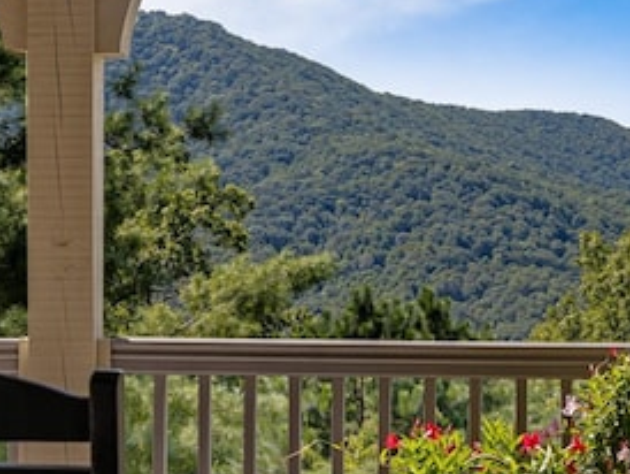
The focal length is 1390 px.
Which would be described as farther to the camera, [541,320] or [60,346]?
[541,320]

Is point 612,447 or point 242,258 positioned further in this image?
point 242,258

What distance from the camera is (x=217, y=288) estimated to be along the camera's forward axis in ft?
38.6

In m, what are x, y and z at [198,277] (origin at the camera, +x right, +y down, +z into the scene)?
(-0.95, 0.34, 11.69)

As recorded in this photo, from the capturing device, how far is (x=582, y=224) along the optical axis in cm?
1391

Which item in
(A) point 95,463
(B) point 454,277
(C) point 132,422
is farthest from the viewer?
(B) point 454,277

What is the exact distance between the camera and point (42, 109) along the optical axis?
3951 mm

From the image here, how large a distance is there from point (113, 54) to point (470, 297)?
32.7 ft

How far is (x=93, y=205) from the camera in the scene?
3.98 metres

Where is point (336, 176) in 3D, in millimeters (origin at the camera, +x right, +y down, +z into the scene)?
(228, -623, 14273)

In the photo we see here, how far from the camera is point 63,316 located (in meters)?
3.93

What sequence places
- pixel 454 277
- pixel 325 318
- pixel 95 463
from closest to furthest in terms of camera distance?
pixel 95 463, pixel 325 318, pixel 454 277

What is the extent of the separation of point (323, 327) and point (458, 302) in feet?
8.79

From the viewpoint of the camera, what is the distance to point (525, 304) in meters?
13.3

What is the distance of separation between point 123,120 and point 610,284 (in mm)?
4856

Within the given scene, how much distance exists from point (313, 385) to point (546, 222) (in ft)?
13.2

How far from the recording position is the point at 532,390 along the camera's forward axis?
1163 cm

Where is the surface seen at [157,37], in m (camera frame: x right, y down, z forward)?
(-1.58, -2.01, 14.32)

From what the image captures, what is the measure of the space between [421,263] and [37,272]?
1007 cm

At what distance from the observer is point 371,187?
14.2 m

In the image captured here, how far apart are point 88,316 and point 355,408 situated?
720cm

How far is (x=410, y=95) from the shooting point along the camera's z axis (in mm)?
15668

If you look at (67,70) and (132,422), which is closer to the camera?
(67,70)
